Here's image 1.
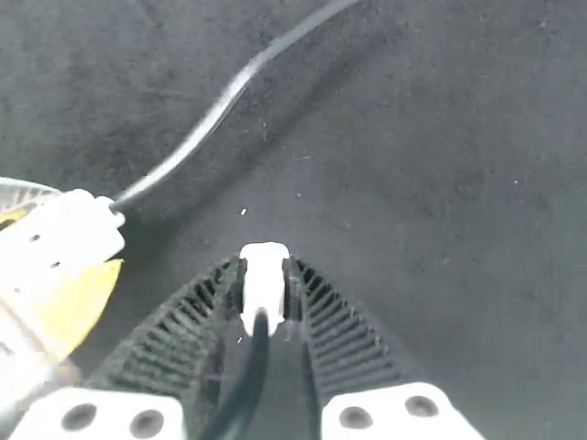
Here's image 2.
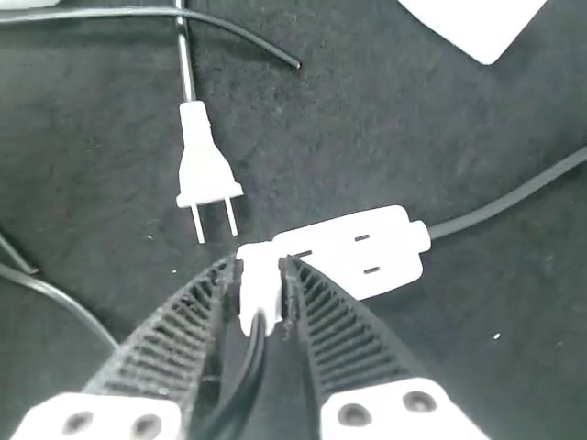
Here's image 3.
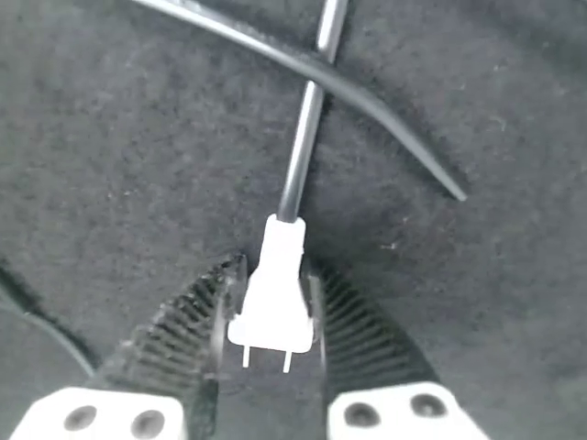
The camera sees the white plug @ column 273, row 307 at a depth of 11.1 cm.
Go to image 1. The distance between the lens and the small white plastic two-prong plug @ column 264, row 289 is 12.2 cm.
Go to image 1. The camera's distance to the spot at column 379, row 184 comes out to 17.8 cm.
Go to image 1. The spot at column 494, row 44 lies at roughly 17.7 cm from the camera.
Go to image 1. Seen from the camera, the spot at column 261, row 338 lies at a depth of 11.1 cm.
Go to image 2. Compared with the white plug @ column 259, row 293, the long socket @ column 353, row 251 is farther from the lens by 2.7 cm.
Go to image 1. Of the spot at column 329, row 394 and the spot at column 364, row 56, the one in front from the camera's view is the spot at column 329, row 394.
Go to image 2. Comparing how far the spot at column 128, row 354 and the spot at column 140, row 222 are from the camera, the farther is the spot at column 140, row 222.
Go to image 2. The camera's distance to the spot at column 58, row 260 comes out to 15.5 cm.
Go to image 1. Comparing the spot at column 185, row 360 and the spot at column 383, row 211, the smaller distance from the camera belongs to the spot at column 185, row 360.
